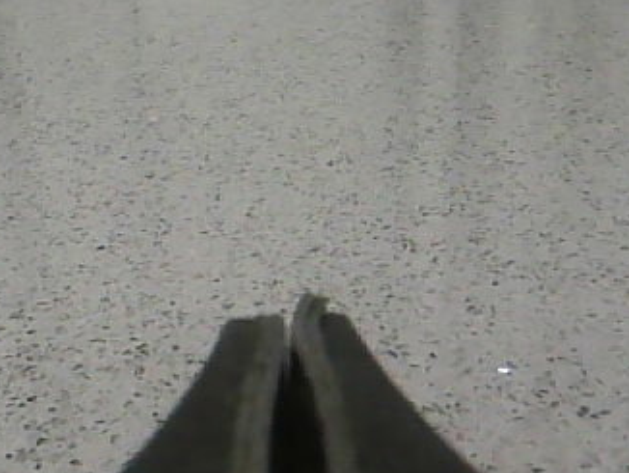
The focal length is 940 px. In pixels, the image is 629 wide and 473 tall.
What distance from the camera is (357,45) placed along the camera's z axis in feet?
1.46

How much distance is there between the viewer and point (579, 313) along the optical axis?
254 millimetres

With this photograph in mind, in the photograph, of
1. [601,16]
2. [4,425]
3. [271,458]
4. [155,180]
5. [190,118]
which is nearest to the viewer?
[271,458]

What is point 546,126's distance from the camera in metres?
0.35

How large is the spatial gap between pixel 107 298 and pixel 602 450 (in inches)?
5.44

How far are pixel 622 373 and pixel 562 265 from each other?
0.05 meters

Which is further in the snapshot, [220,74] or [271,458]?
[220,74]

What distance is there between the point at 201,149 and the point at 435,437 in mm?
274

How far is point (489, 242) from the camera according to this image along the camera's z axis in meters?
0.29

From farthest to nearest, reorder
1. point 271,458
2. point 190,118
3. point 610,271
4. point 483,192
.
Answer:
1. point 190,118
2. point 483,192
3. point 610,271
4. point 271,458

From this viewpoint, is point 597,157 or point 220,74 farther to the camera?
point 220,74

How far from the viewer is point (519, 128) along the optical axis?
0.35m

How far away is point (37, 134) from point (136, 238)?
0.333 ft

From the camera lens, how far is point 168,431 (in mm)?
89

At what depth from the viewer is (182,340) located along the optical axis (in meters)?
0.25

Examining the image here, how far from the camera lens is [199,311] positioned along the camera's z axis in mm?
263

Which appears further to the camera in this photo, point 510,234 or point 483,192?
point 483,192

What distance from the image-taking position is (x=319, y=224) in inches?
11.85

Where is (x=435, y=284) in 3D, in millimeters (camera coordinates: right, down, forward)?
(34, 13, 269)

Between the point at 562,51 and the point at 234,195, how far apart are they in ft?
0.60

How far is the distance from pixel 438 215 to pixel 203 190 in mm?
82

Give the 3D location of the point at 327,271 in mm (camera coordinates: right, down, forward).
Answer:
(4, 10, 278)

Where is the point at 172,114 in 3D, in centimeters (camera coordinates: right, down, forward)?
(-5.8, -5.0, 38.4)
